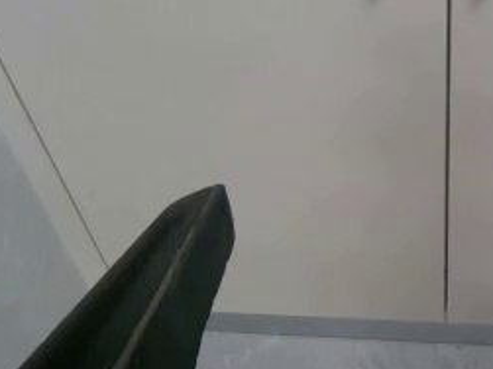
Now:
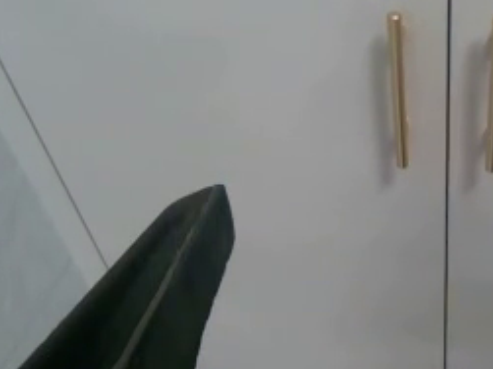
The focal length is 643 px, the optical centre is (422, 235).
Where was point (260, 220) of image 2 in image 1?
[218, 58]
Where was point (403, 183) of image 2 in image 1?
out of view
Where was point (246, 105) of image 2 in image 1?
out of view
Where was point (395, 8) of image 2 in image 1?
out of view
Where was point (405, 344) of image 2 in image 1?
[399, 239]
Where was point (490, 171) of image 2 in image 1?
out of view
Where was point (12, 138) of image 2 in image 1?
out of view
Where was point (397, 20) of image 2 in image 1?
out of view
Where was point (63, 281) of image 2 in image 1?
out of view
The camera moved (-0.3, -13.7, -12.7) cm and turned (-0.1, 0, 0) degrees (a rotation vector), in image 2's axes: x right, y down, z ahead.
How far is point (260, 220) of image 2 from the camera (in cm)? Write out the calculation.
Match in image 1: (218, 58)
Lens distortion: small
Corrected for the turn = (218, 58) rotated by (0.1, 0, 0) degrees = (218, 57)
Disparity in y = 57 - 220 = -163 px
Pixels from centre = 57 - 235 = -178 px
Depth = (focal length * move down - pixels from centre * move ahead) / disparity = (643 * (-13.7) - (-178) * (-12.7)) / (-163) = (-8809.1 - 2260.6) / (-163) = -11069.7 / (-163) = 67.9 cm
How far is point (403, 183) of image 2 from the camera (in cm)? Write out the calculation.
Match in image 1: out of view, so can't triangulate
Estimated depth ~ 62.8 cm
